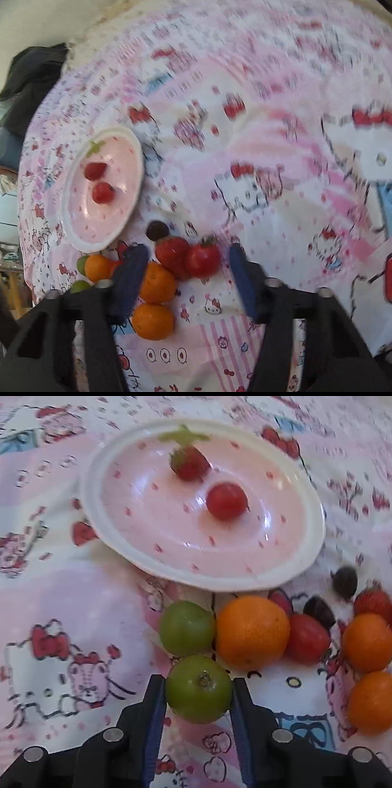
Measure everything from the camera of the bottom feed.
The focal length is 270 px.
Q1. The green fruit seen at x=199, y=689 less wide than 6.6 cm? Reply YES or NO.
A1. YES

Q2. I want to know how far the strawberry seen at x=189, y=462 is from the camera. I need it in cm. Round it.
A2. About 20 cm.

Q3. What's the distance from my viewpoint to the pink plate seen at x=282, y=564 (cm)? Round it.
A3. It's about 18 cm away.

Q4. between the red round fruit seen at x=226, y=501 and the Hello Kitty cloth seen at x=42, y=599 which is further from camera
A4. Probably the red round fruit.

